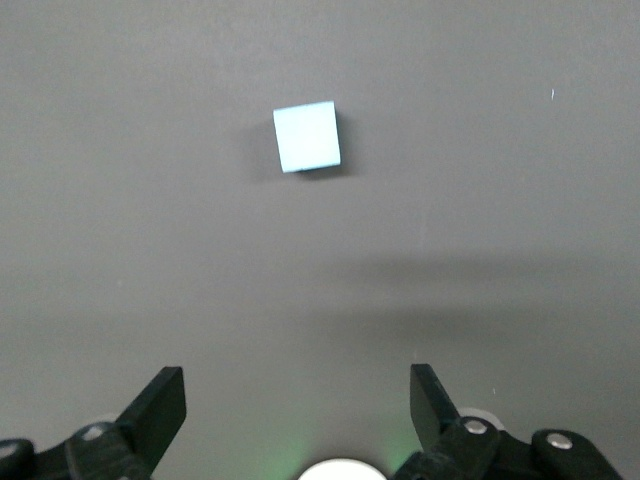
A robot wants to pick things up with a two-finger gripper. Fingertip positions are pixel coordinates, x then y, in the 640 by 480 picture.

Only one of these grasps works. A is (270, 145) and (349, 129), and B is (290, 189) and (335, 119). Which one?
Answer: A

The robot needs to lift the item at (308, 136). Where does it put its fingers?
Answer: [[272, 144], [347, 132]]

